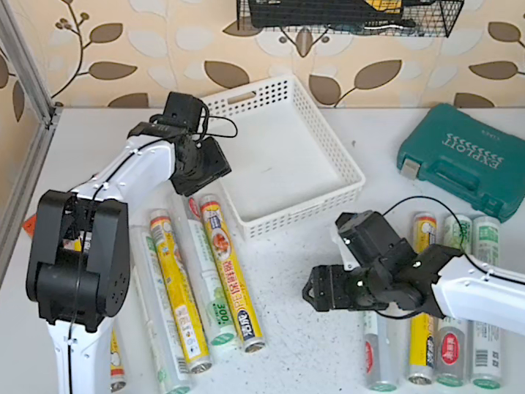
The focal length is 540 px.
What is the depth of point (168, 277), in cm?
93.4
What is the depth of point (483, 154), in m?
1.079
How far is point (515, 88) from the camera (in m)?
1.215
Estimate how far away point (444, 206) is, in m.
0.783
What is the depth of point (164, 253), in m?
0.962
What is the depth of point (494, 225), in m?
0.988
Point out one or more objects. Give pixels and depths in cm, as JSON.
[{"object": "green plastic tool case", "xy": [472, 162], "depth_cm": 107.3}]
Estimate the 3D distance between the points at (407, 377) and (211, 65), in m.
0.726
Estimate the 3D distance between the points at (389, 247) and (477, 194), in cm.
40.7
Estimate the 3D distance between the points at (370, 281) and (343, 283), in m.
0.063
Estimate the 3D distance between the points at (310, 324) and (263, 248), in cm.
17.0
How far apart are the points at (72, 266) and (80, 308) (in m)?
0.045
